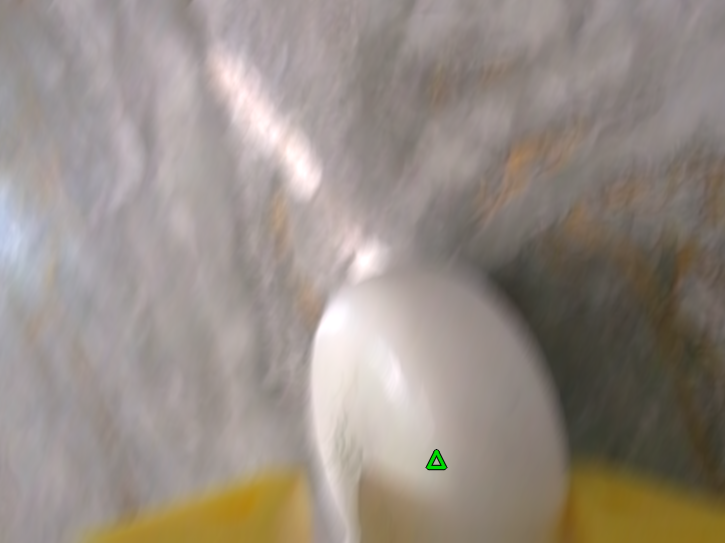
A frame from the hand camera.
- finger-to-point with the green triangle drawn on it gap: 20 mm.
